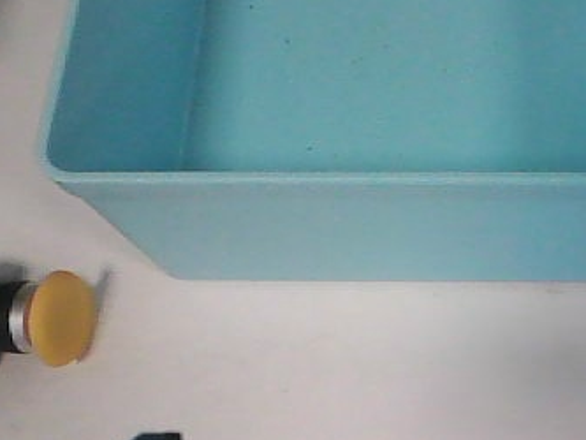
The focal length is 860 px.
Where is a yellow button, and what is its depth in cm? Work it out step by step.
Position in the image: (60, 321)
Edges: (61, 271), (61, 365)
Apparent span = 365 - 271 = 94 px
Actual span ≈ 3.8 cm
Distance = focal length × actual span / apparent span = 860 × 3.8 / 94 = 34.8 cm
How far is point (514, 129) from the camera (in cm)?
40.4
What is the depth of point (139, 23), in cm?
36.8
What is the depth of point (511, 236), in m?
0.33
